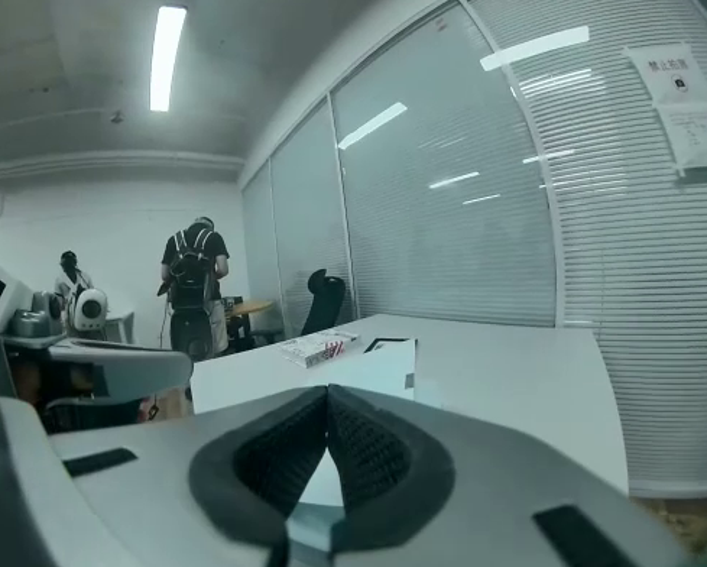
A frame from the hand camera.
### Find the distance between the point at [453, 97] and the camera.
Around 78.2 centimeters.

### Is it the case that the point at [388, 145] is closer to the camera than the point at [352, 279]?
Yep.

### I want to know how far the point at [388, 145] is from the box located at [321, 349].
Approximately 108.7 centimeters.

### How far is the point at [165, 295] away from the point at [464, 216]?
Around 325.5 centimeters, point to point.

### What's the as-the-crow-flies distance from the point at [373, 252] to the point at [453, 97]?
It's about 88.8 centimeters.

### Where along the depth axis is the box located at [321, 349], counting from the camera?
66.5 centimeters from the camera.

### Order the point at [165, 295] and the point at [373, 252] by distance to the camera: which is closest?
The point at [373, 252] is closer.

